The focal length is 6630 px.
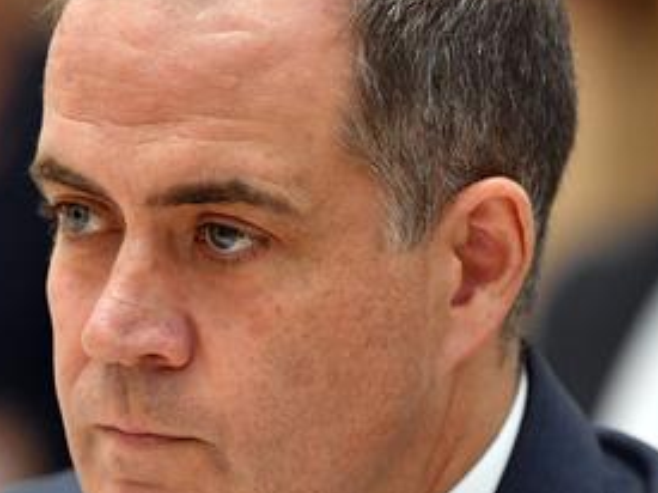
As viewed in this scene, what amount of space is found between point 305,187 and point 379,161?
8cm

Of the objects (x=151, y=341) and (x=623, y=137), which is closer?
(x=151, y=341)

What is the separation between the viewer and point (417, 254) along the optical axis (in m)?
5.31

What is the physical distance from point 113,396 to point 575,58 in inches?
25.6

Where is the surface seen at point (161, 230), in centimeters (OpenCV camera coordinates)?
(-13, -1, 521)

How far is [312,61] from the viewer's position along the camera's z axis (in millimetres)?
5202

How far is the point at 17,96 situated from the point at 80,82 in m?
6.76

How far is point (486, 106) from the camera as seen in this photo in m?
5.39

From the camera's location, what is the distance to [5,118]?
1201 centimetres

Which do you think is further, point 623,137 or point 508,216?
point 623,137

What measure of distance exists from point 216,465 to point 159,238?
188 mm

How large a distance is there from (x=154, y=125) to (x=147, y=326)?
158 mm

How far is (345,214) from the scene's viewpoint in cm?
523

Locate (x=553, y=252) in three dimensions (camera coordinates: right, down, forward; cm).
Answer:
(60, 2, 1763)

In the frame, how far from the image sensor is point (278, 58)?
5.19 meters

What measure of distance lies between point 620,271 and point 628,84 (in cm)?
775

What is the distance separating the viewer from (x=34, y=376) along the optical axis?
11369 millimetres

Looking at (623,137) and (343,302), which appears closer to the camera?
(343,302)

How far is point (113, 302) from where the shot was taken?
5.22m

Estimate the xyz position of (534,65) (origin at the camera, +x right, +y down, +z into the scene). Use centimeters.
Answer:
(17, -15, 549)

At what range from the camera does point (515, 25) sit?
546cm
